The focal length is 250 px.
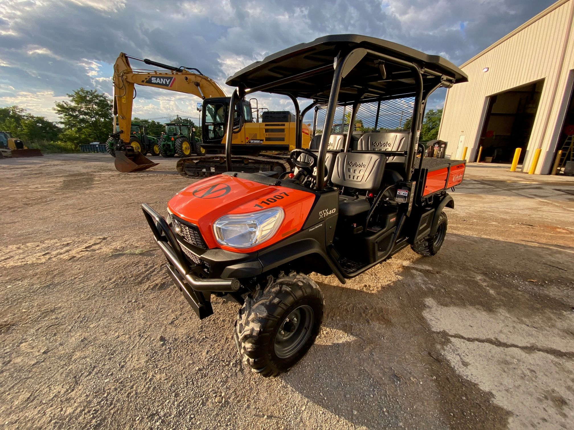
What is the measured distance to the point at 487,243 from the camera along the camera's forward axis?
3.97 m

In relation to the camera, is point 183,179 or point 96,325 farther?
point 183,179

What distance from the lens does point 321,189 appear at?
191 cm

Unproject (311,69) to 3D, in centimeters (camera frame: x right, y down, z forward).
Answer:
(24, -140, 246)

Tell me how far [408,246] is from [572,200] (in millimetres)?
6483

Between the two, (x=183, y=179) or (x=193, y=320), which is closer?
(x=193, y=320)

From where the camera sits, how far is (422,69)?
7.51 feet

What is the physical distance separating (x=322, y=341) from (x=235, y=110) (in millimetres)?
2621

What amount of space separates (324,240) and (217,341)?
116 centimetres

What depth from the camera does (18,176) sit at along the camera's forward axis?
9.59 metres

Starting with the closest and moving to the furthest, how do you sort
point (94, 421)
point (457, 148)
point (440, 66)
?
point (94, 421) < point (440, 66) < point (457, 148)

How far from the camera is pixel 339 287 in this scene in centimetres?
275

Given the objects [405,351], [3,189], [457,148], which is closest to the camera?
[405,351]

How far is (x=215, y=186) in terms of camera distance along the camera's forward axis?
7.16ft

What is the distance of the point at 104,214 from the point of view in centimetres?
493

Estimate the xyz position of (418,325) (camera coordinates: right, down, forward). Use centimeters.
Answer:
(114, 96, 221)

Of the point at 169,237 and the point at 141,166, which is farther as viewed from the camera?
the point at 141,166

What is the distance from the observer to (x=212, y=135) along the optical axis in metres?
9.09

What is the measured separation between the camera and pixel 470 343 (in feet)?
6.63

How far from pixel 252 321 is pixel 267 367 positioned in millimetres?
346

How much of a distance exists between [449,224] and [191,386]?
502cm

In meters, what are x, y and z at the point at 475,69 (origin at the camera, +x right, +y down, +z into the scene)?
(12.81, -9.90, 17.25)

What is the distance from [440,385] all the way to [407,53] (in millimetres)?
2423
